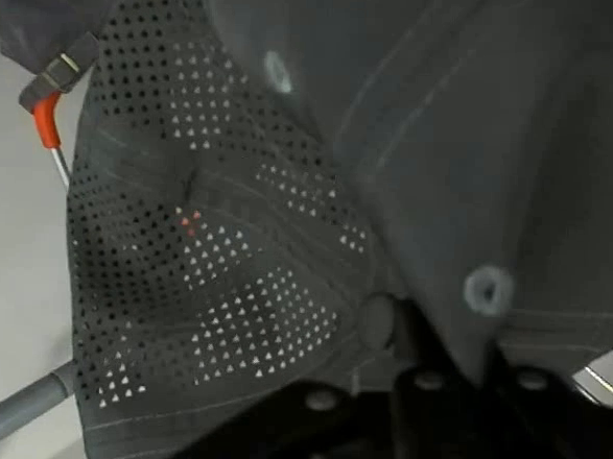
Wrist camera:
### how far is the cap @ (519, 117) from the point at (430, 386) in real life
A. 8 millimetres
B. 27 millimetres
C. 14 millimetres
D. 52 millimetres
D

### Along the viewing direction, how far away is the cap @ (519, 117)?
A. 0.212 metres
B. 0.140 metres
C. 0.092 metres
B

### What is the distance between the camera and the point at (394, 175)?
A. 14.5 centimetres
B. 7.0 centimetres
A

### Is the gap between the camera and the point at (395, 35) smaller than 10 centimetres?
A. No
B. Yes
A

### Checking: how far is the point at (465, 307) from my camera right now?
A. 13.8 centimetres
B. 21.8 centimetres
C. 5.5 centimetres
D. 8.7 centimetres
A

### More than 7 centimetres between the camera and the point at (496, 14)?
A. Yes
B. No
A

